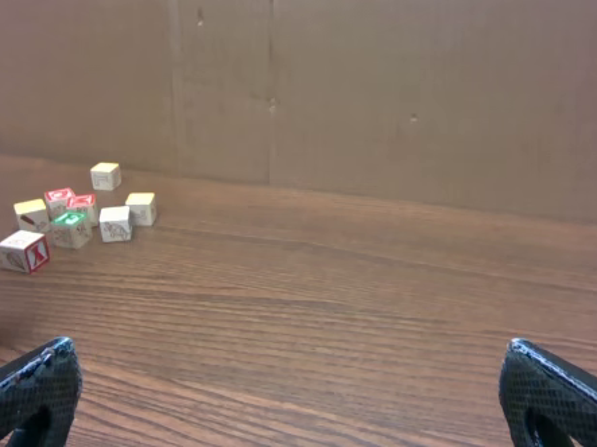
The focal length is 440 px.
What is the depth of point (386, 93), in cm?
56.3
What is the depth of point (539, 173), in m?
0.557
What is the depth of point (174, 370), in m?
0.329
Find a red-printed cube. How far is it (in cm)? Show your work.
Pixel: (23, 251)
Opposite edges: (23, 230), (23, 271)
Size in the image = 271 - 230 = 41 px
Real size ≈ 4.1 cm
Depth = focal length × real size / size in the image = 440 × 4.1 / 41 = 44.0 cm
